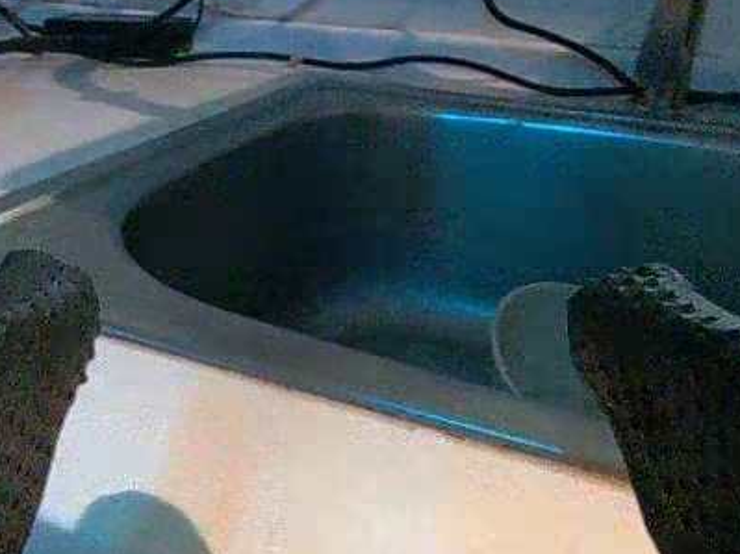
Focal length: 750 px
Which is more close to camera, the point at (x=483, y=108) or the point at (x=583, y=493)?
Looking at the point at (x=483, y=108) and the point at (x=583, y=493), what sits nearer the lens is the point at (x=583, y=493).
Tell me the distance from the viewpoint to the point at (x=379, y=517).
The range from the camera to the point at (x=379, y=517) is 0.165m.
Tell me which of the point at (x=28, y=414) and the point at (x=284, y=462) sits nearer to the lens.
In this photo, of the point at (x=28, y=414) and the point at (x=284, y=462), the one closer to the camera is the point at (x=28, y=414).
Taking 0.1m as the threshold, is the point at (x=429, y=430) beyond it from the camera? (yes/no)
Yes
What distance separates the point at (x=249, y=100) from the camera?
The distance between the camera and the point at (x=249, y=100) comes out to 0.533m.
